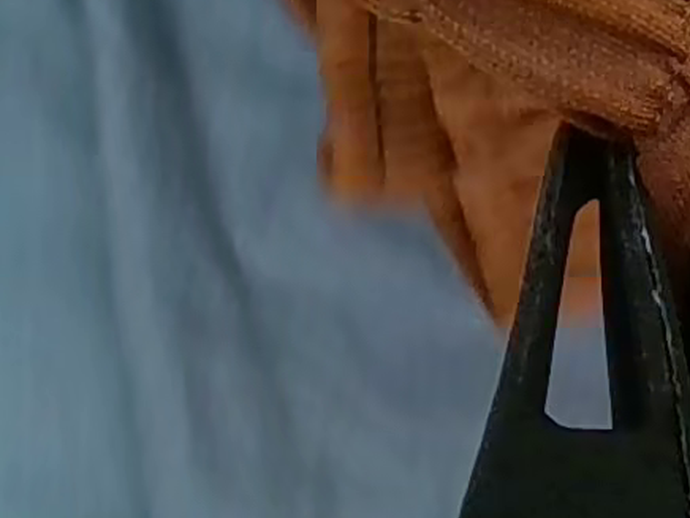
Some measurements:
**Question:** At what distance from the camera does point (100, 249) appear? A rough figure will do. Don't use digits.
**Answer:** Ten inches

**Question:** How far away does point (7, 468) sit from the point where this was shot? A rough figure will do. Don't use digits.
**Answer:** Eleven inches

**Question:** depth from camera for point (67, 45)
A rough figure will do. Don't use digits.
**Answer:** Ten inches

